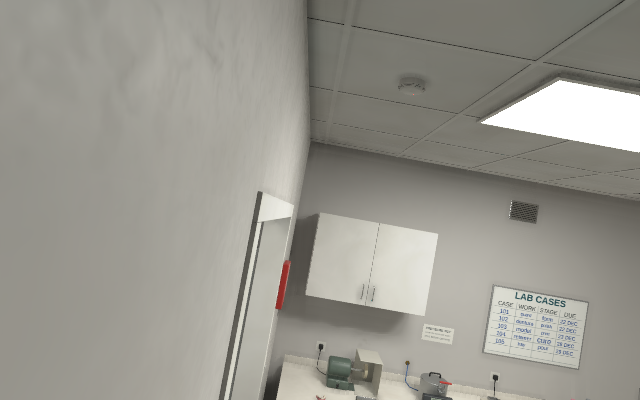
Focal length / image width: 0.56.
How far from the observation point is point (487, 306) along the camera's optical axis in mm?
3052

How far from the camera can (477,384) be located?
3027 millimetres

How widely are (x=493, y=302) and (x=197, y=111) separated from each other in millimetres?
3251

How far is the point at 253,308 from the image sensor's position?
79.45 inches

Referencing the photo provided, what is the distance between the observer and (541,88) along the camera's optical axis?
4.220 feet

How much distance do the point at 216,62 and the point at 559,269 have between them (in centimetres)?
351.2

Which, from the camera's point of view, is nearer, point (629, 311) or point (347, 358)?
point (347, 358)

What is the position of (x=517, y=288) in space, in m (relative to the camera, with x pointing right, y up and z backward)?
(1.659, -0.743, -3.063)

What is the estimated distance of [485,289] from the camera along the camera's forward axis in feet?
10.029

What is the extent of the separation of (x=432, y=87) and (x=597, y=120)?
0.675 metres

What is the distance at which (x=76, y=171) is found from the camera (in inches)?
7.54

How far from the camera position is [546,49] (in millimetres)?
1073

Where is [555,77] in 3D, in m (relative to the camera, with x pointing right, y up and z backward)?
(0.773, 0.402, -1.196)

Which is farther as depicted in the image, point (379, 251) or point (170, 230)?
point (379, 251)

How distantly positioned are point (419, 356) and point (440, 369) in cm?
20.5

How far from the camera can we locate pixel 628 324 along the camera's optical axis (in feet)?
10.074

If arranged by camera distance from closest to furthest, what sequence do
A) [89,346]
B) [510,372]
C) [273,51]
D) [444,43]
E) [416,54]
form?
[89,346] → [273,51] → [444,43] → [416,54] → [510,372]

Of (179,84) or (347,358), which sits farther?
(347,358)

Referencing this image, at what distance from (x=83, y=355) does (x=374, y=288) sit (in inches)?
100.62

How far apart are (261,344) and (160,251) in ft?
6.099

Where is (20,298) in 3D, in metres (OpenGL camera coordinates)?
(-0.139, -0.046, -0.169)

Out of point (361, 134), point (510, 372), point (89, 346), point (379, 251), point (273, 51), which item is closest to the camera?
point (89, 346)

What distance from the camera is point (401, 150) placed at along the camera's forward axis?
2.808m
